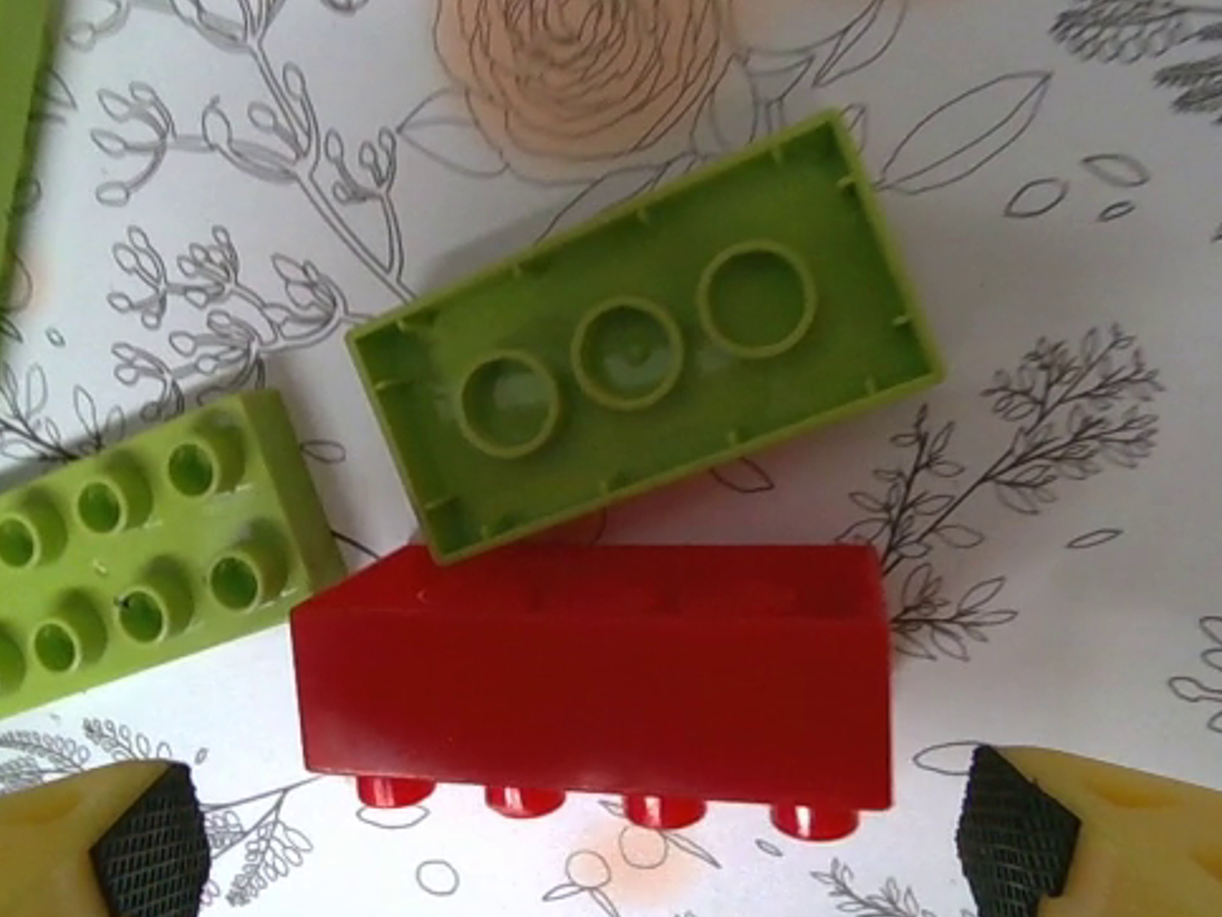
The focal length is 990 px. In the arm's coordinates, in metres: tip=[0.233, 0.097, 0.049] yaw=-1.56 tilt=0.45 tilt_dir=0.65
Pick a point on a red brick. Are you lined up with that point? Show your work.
Red brick: at (604, 678)
Where the gripper would land: (603, 764)
Error right in the image ≈ 0.000 m
Error up in the image ≈ 0.009 m
Image right, in the arm's axes = (cos(yaw), sin(yaw)) = (cos(-1.56), sin(-1.56)) = (0.011, -1.000)
Image up, in the arm's axes = (-sin(yaw), cos(yaw)) = (1.000, 0.011)
Move = error right * image right + error up * image up = 0.000 * (0.011, -1.000) + 0.009 * (1.000, 0.011) = (0.009, 0.000) m
Goal = tip + move = (0.233, 0.097) + (0.009, 0.000) = (0.242, 0.097) m
Distance to move = sqrt(0.009^2 + 0.000^2) = 0.009 m
Lined up (within 0.02 m)? 0.009 < 0.02, so yes
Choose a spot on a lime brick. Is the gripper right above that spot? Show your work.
Lime brick: at (640, 334)
Where the gripper would land: (603, 764)
Error right in the image ≈ -0.001 m
Error up in the image ≈ 0.044 m
Image right, in the arm's axes = (cos(yaw), sin(yaw)) = (cos(-1.56), sin(-1.56)) = (0.011, -1.000)
Image up, in the arm's axes = (-sin(yaw), cos(yaw)) = (1.000, 0.011)
Move = error right * image right + error up * image up = -0.001 * (0.011, -1.000) + 0.044 * (1.000, 0.011) = (0.044, 0.001) m
Goal = tip + move = (0.233, 0.097) + (0.044, 0.001) = (0.277, 0.098) m
Distance to move = sqrt(0.044^2 + 0.001^2) = 0.044 m
Lined up (within 0.02 m)? 0.044 >= 0.02, so no
